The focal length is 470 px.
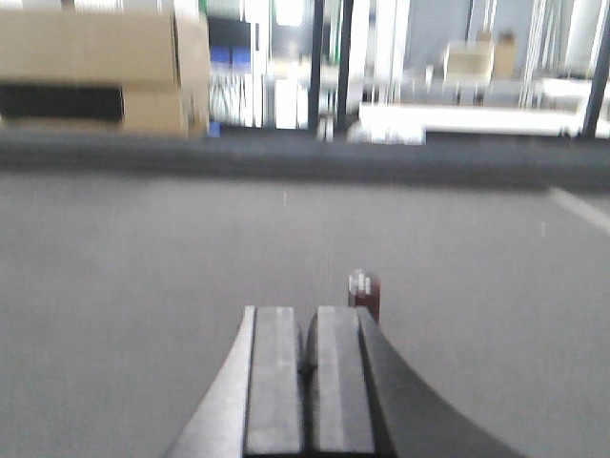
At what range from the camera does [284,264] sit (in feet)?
1.79

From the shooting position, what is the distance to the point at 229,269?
0.53 m

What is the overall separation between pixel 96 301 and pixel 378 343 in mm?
426

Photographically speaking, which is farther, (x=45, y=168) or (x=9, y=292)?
(x=45, y=168)

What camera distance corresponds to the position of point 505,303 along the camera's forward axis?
0.48 meters

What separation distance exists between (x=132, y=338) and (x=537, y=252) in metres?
0.49

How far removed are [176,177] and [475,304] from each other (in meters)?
0.60

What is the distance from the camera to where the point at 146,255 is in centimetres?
56.2

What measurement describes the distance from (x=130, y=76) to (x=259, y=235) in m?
0.46

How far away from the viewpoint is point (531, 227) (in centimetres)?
68.1

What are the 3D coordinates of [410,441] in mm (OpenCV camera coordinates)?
(15, 33, 69)

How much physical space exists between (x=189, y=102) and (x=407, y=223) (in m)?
0.54

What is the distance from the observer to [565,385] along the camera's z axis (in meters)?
0.36

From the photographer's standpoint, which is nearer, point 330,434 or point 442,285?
point 330,434

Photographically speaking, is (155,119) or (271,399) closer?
(271,399)

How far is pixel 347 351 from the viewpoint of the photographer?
97 millimetres

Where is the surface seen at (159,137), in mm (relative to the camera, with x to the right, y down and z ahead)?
(-272, -143, 881)

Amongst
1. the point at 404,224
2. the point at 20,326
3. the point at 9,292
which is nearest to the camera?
the point at 20,326

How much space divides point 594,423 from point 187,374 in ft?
0.96

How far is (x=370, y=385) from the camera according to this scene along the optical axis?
0.284 ft

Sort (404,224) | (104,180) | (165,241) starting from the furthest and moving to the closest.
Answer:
(104,180) → (404,224) → (165,241)

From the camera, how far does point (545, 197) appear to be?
2.688 ft

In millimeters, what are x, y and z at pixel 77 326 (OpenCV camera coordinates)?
(-202, 100, 419)
